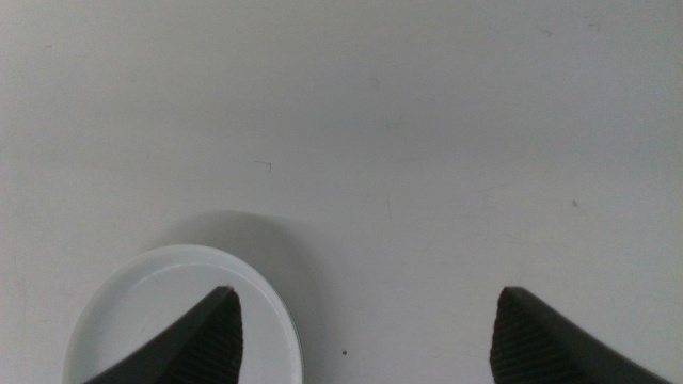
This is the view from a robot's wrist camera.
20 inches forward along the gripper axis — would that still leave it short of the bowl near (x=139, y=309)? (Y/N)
N.
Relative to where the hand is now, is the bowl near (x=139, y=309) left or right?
Left.
